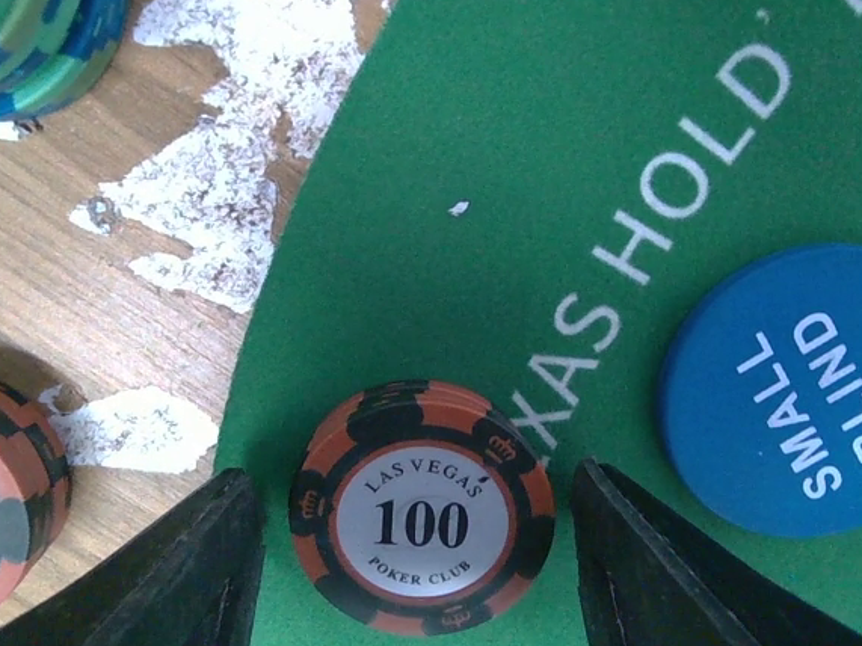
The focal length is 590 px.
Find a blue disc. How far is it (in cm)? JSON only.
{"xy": [779, 373], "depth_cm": 9.0}
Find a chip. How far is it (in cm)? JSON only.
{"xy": [423, 509], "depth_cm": 8.6}
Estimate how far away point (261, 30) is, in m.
0.09
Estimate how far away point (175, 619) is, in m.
0.07
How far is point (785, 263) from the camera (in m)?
0.09
